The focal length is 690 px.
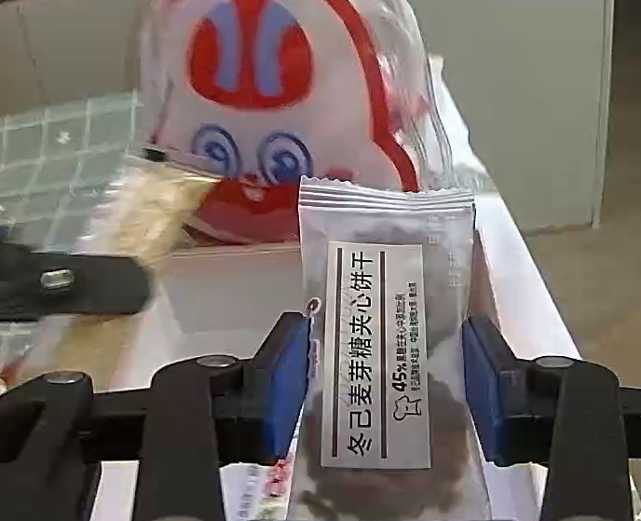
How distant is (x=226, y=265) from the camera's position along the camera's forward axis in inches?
16.08

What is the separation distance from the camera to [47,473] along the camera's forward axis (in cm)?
6.7

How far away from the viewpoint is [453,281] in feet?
0.479

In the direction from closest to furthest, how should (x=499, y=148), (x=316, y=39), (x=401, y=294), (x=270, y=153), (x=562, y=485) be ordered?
(x=562, y=485)
(x=401, y=294)
(x=316, y=39)
(x=270, y=153)
(x=499, y=148)

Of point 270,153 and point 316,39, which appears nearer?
point 316,39

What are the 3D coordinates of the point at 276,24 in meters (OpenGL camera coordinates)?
(-0.028, 0.139, -0.397)

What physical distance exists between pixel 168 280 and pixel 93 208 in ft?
0.687

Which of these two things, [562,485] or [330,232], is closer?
[562,485]

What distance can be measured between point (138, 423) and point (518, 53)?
1.456 meters

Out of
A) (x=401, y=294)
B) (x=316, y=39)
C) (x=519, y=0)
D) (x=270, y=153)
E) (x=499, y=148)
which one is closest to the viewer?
(x=401, y=294)

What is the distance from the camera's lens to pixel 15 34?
1.402 m

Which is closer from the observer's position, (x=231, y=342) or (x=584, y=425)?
(x=584, y=425)

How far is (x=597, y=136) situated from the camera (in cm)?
151.9

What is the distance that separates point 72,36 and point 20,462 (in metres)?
1.517

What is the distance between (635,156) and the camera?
1.880 metres

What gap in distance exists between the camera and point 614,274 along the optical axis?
5.102 feet

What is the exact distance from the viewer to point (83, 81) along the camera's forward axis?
147.1cm

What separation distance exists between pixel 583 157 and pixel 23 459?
64.81 inches

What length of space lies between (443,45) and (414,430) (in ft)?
4.498

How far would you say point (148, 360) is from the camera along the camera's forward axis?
0.393 m

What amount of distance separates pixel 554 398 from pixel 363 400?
47 millimetres

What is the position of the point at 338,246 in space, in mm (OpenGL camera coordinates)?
(4, 3, -151)

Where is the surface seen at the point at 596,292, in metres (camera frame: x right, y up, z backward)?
(0.636, -0.085, -1.526)
